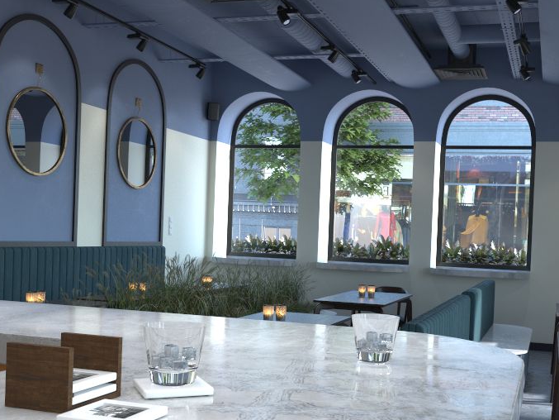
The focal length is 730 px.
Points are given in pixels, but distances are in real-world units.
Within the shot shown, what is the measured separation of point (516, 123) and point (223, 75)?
13.9ft

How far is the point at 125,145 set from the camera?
28.9 feet

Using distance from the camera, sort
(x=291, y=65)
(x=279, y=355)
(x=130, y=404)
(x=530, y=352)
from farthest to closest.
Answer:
(x=291, y=65) > (x=530, y=352) > (x=279, y=355) > (x=130, y=404)

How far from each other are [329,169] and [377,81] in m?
1.44

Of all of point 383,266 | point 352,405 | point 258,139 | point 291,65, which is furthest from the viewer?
point 258,139

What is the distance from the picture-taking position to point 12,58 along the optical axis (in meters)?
7.08

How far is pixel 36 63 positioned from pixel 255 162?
4332 millimetres

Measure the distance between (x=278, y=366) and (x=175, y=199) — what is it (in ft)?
28.0

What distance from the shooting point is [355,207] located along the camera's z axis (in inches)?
416

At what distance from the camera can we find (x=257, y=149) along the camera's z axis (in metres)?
11.2

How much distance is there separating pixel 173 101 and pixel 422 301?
4.24 m

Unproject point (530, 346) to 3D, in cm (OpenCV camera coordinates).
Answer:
(322, 175, 913)

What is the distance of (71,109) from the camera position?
311 inches

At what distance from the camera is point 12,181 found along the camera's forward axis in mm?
7089

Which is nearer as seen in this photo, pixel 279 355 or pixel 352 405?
pixel 352 405

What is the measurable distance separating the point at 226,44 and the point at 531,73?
3.99 meters

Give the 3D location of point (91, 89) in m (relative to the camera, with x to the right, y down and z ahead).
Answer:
(-2.03, -1.29, 8.20)

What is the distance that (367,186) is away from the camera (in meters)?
10.5

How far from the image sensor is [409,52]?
808 centimetres

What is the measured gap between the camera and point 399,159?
10.4 m

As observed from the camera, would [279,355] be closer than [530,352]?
Yes

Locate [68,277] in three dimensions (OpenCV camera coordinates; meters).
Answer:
(-2.18, 0.70, 7.74)

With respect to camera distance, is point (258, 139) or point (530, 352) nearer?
point (530, 352)
